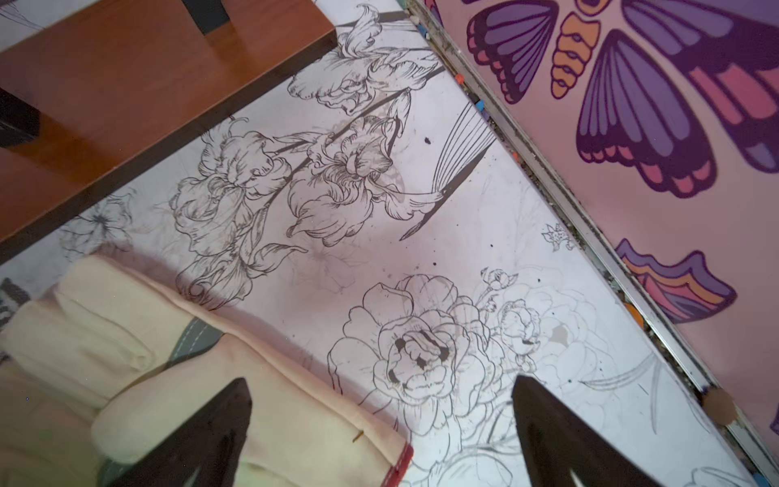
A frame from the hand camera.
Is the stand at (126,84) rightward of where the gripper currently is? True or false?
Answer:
false
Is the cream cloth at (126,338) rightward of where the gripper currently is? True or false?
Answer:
false
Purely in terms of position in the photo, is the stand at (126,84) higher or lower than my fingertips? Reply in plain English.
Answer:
In the photo, the stand at (126,84) appears higher than the fingertips.
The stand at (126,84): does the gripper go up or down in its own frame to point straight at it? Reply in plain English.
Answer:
Move up.
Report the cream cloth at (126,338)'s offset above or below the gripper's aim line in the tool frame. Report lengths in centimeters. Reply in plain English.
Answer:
It's 3.7 centimeters down.
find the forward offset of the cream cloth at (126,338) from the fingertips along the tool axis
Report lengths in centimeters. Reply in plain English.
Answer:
5.9 centimeters.
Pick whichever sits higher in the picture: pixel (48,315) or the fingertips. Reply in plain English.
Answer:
Pixel (48,315) is higher in the picture.
